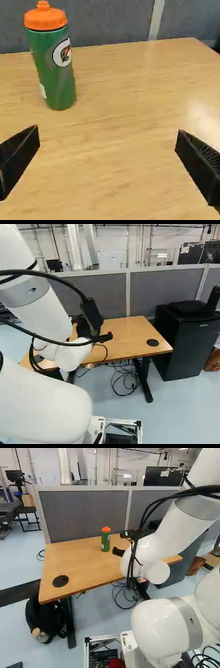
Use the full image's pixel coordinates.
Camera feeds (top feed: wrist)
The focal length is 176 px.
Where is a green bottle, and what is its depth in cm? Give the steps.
Position in the image: (54, 71)
Opposite edges: (42, 0), (58, 110)
Size in pixels = sqrt((58 - 42)**2 + (110 - 0)**2) = 111 px
Real size ~ 21.8 cm
Distance = focal length * real size / size in pixels = 176 * 21.8 / 111 = 34.6 cm
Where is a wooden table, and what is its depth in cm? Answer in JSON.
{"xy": [116, 166], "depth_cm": 30.4}
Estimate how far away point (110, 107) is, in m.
0.41
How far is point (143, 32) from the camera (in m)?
0.69
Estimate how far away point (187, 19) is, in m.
0.71
